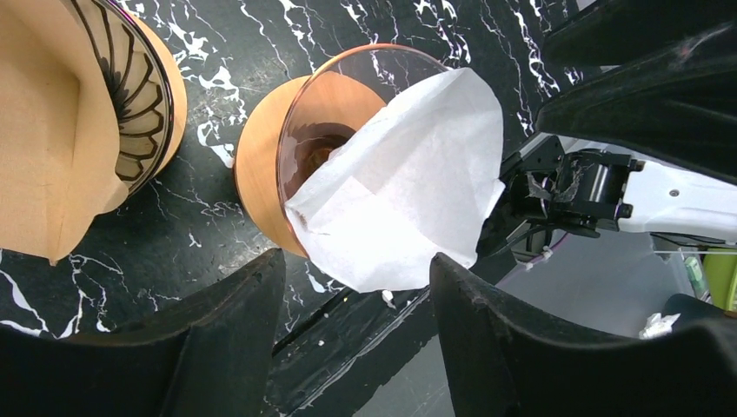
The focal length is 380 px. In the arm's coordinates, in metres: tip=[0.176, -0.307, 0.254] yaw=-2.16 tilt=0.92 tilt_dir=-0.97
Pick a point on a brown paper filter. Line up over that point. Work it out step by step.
Brown paper filter: pixel (63, 187)
Going straight down, the gripper lands at: (341, 251)
Offset right in the image ≈ -0.113 m
Offset up in the image ≈ 0.028 m
Image right, in the arm's axes = (cos(yaw), sin(yaw)) = (cos(-2.16), sin(-2.16)) = (-0.556, -0.831)
Image up, in the arm's axes = (-sin(yaw), cos(yaw)) = (0.831, -0.556)
Move = offset right · image right + offset up · image up = -0.113 · (-0.556, -0.831) + 0.028 · (0.831, -0.556) = (0.086, 0.078) m
Goal = tip + move = (0.176, -0.307) + (0.086, 0.078) = (0.262, -0.229) m
Distance to move = √(0.086² + 0.078²) = 0.116 m
Already lined up (within 0.02 m)? 0.116 ≥ 0.02, so no
